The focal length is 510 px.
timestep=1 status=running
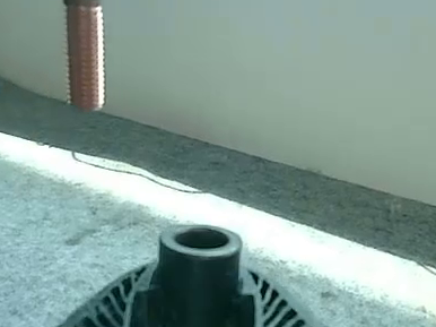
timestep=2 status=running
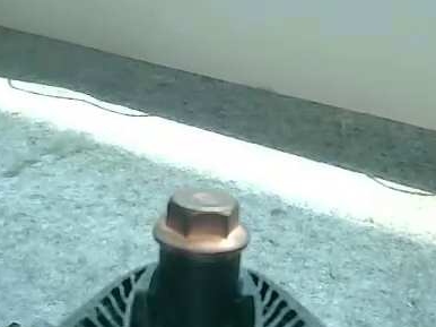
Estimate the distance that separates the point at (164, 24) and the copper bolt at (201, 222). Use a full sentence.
In the real scene, the point at (164, 24) and the copper bolt at (201, 222) are separated by 449 millimeters, point to point.
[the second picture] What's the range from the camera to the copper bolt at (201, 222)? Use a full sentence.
The distance from the camera to the copper bolt at (201, 222) is 108 millimeters.
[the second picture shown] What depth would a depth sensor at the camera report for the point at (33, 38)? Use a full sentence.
From where the picture was taken, the point at (33, 38) is about 596 millimeters away.
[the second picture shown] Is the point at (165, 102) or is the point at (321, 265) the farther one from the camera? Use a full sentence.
Of the point at (165, 102) and the point at (321, 265), the camera is farther from the point at (165, 102).
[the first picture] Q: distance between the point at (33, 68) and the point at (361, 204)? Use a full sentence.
The vector from the point at (33, 68) to the point at (361, 204) has a length of 472 millimeters.
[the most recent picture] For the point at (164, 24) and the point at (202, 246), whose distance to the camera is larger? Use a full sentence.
Between the point at (164, 24) and the point at (202, 246), the object deeper in the scene is the point at (164, 24).
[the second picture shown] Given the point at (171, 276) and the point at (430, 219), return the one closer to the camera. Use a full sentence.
When the point at (171, 276) and the point at (430, 219) are compared by distance to the camera, the closer is the point at (171, 276).
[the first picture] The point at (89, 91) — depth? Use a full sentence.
From the look of it, the point at (89, 91) is 136 millimeters from the camera.
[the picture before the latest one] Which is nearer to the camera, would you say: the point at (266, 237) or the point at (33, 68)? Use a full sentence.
Of the point at (266, 237) and the point at (33, 68), the camera is closer to the point at (266, 237).
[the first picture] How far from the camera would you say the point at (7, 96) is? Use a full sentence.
The estimated depth of the point at (7, 96) from the camera is 676 millimeters.
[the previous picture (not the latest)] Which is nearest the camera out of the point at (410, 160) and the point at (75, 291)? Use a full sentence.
Of the point at (410, 160) and the point at (75, 291), the one in front from the camera's view is the point at (75, 291).
